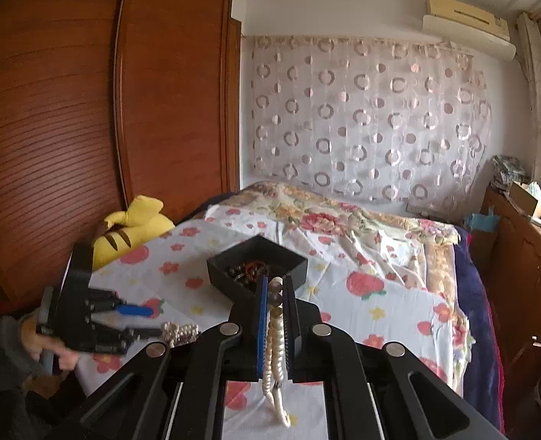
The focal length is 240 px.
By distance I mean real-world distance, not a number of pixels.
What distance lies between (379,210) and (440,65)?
1.487m

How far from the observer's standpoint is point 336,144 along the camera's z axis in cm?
199.9

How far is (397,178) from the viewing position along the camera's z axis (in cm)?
185.6

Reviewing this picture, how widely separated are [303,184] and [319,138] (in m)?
0.489

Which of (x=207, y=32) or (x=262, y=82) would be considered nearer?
(x=207, y=32)

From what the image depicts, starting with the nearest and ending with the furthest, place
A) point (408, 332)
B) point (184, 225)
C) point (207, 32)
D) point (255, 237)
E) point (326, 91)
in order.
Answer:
point (408, 332)
point (255, 237)
point (184, 225)
point (207, 32)
point (326, 91)

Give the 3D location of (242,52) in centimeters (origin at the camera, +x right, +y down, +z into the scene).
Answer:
(-29.9, -173.2, 199.3)

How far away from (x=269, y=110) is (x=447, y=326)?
2269 mm

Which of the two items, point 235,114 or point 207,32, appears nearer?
point 207,32

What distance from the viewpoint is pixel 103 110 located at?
700 millimetres

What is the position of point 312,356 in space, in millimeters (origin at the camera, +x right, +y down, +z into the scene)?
(14, 46, 70)

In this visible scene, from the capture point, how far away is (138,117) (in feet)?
2.752

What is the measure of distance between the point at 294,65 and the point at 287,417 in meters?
2.354

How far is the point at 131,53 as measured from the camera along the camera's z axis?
0.677 meters

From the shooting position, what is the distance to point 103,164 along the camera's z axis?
78.3 cm

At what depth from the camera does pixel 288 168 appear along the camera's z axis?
2.320 meters

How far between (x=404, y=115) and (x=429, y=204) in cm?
80.4

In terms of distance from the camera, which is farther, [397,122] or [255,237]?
[397,122]

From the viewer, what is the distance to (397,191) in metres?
1.903

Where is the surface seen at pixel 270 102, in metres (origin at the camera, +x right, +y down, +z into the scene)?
(-0.002, -1.145, 2.113)

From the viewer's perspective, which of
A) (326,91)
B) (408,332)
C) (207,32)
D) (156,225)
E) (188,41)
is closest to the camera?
(408,332)

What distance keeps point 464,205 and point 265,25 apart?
2.549 meters

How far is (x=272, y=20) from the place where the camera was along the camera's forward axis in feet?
5.676
